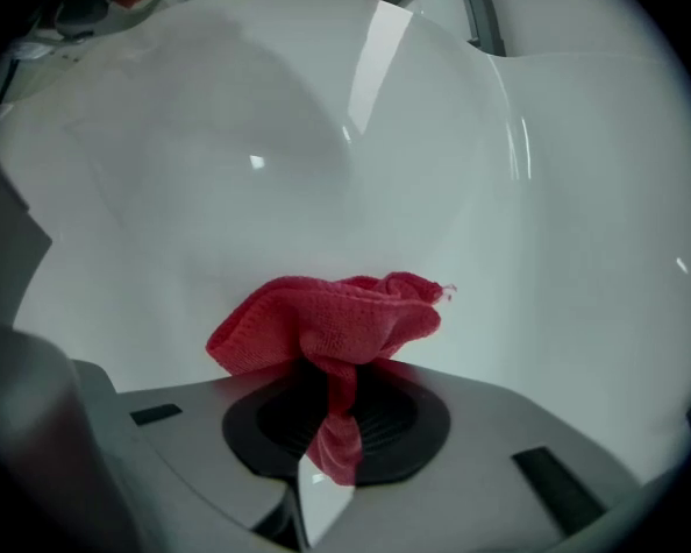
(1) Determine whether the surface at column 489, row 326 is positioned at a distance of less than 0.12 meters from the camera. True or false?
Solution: false
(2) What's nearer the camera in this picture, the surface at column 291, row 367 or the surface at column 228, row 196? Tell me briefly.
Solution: The surface at column 291, row 367 sits closer.
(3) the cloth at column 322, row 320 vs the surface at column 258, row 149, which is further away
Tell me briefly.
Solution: the surface at column 258, row 149
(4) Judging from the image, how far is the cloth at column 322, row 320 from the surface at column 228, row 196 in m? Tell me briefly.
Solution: Straight line: 0.142 meters.
